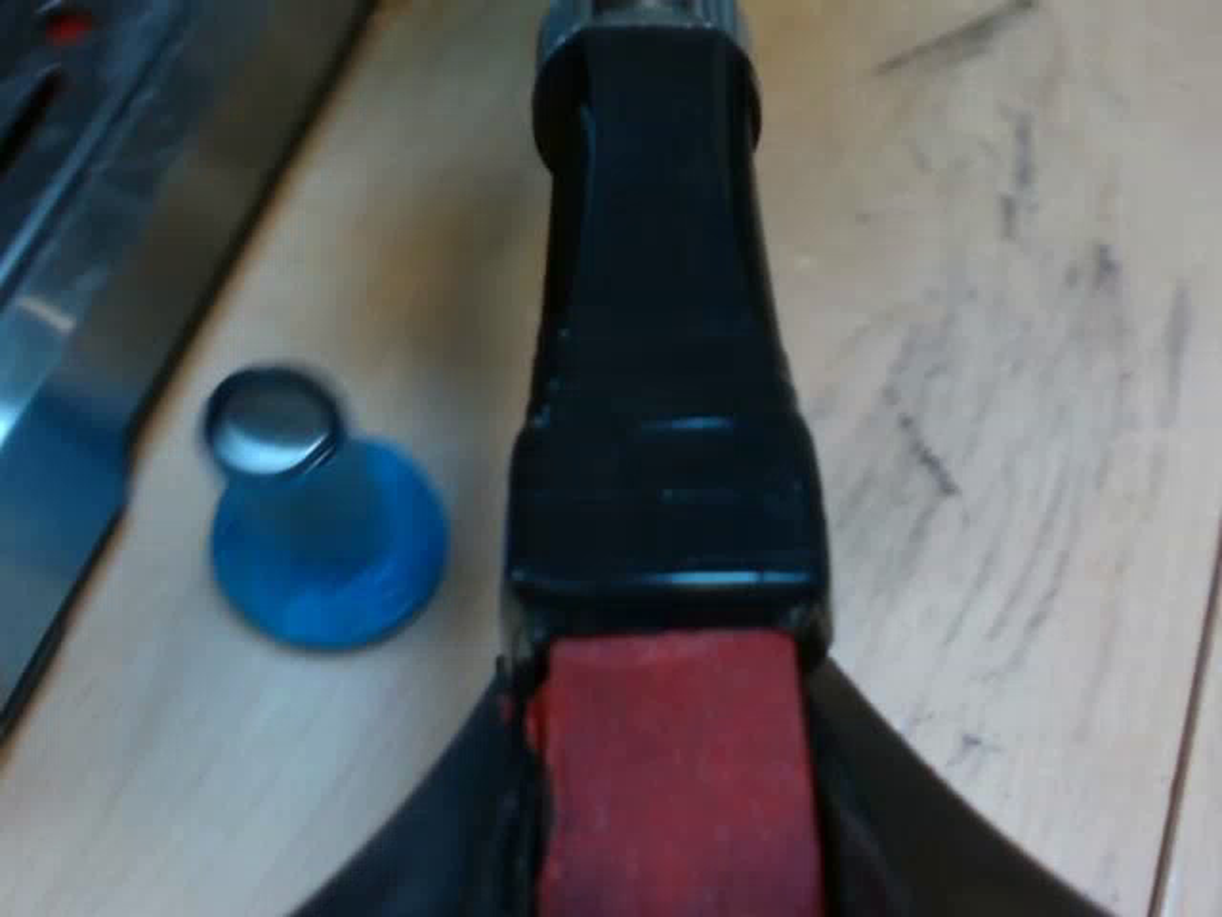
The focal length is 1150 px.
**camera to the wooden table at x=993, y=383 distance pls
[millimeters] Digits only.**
294

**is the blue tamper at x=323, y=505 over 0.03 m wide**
Yes.

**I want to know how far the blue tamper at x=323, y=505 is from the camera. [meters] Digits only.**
0.212

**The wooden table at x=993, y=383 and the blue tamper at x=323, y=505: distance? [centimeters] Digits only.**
17.2

